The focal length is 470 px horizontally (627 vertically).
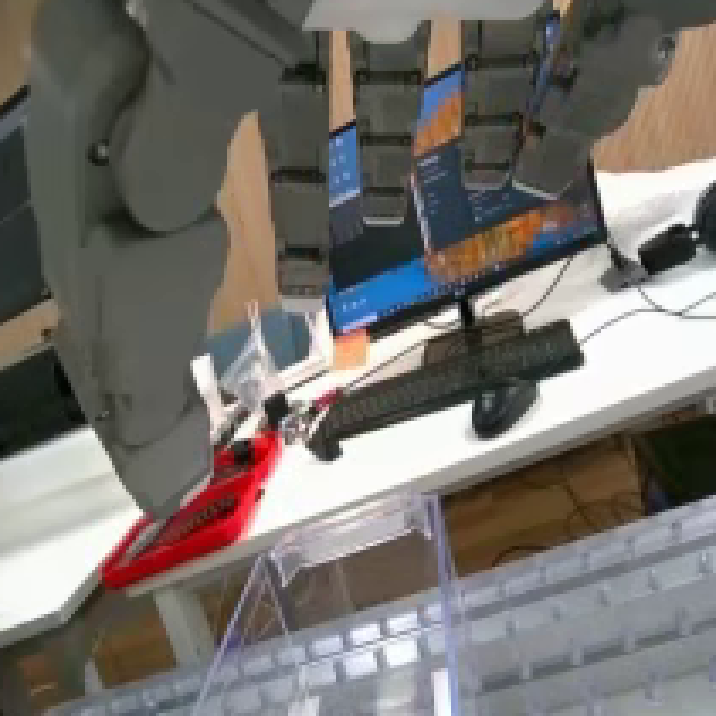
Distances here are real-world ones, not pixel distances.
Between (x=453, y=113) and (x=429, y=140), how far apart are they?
58 millimetres

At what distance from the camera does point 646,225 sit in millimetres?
913

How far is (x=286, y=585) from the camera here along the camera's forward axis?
0.275m

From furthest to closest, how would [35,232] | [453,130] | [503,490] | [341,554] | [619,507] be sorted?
1. [503,490]
2. [619,507]
3. [35,232]
4. [453,130]
5. [341,554]

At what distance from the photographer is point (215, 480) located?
0.823 meters

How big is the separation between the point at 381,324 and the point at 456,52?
196.8 cm

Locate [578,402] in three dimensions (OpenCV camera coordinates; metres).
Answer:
(0.275, 0.041, 0.575)

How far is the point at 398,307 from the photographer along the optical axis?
0.949 meters

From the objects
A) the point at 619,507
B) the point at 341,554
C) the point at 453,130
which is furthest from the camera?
the point at 619,507

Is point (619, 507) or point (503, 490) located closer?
point (619, 507)

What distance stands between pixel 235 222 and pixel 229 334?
50.0cm

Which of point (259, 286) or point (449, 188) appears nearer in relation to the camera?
point (449, 188)

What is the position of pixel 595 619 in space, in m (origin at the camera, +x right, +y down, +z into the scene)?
(0.120, 0.099, 0.232)

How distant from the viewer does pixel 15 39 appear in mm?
2724

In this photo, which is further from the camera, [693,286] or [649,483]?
[649,483]

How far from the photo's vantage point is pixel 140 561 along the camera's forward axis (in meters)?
0.607

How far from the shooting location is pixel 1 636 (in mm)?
654

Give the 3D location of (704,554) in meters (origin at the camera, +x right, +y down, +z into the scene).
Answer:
(0.177, 0.076, 0.235)

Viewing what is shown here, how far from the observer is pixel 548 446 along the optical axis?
0.555m

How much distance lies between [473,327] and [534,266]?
0.520ft

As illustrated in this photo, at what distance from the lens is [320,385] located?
3.859 feet

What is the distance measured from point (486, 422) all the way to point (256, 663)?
0.412 m

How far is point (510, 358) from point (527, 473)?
1.423 m
